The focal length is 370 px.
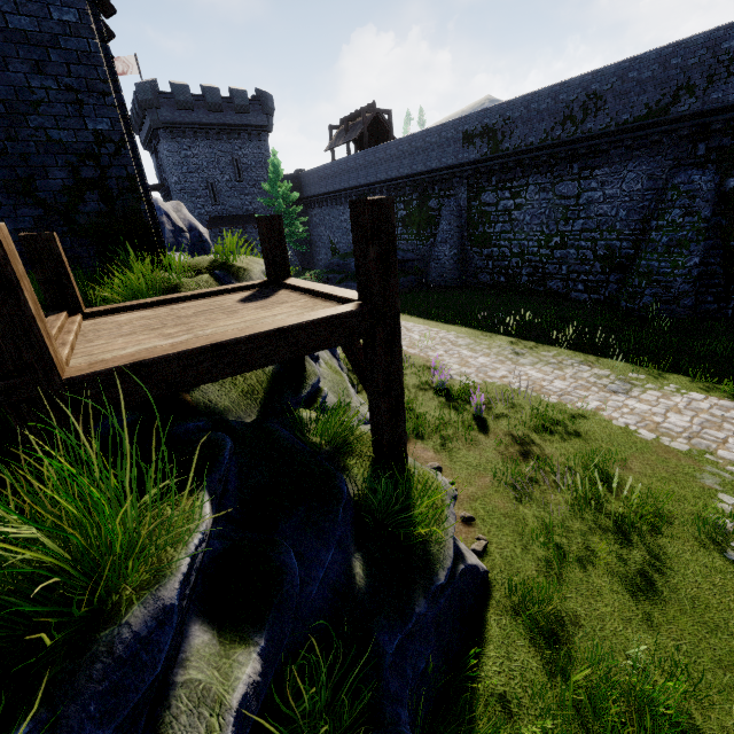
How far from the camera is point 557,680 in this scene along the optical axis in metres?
4.01

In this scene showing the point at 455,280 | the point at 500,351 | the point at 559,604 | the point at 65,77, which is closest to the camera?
the point at 559,604

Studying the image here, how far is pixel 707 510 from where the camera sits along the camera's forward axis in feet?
19.5

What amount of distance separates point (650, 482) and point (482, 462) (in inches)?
114

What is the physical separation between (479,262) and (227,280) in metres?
21.4

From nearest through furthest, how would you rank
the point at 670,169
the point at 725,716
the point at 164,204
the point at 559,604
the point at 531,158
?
the point at 725,716
the point at 559,604
the point at 164,204
the point at 670,169
the point at 531,158

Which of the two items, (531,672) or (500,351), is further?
(500,351)

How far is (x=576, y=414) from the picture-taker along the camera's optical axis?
8.91 m

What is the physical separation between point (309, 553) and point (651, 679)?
369 centimetres

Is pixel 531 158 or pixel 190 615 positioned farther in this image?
pixel 531 158

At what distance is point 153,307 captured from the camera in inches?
209

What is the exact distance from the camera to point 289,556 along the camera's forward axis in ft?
9.20

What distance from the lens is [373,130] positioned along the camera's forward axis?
112 ft

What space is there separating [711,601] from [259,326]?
21.1 ft

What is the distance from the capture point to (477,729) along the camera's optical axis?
11.0 feet

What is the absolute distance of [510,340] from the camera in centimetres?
1445

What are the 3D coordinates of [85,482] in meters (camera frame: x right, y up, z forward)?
(-1.55, -0.63, 2.02)

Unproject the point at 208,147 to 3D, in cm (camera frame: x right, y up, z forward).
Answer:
(-1497, 2070, 3459)

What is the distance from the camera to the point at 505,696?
388cm

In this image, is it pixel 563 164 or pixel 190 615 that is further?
pixel 563 164

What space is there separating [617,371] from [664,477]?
518 centimetres

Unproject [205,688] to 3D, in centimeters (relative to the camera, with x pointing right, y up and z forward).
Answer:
(-86, -171, 196)

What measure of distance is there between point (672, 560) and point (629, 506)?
3.41 feet
